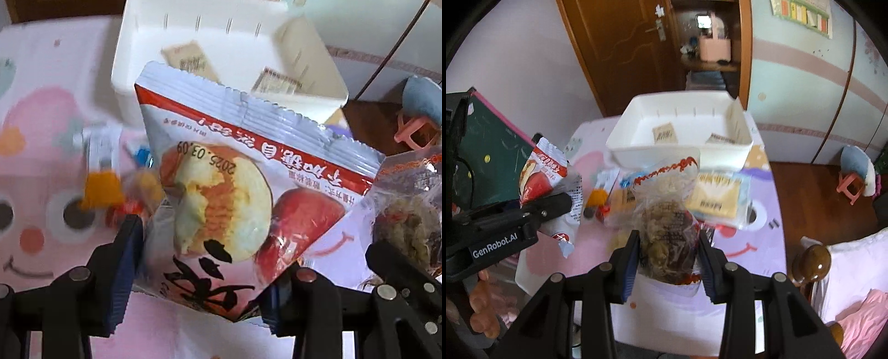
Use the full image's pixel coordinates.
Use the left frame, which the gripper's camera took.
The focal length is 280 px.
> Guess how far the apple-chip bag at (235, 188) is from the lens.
3.2 in
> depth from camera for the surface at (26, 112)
13.1 in
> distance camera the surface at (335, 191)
3.6 in
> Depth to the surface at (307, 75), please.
17.1 in
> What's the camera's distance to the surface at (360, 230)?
14.8 in
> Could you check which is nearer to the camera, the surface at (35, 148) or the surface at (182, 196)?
the surface at (182, 196)
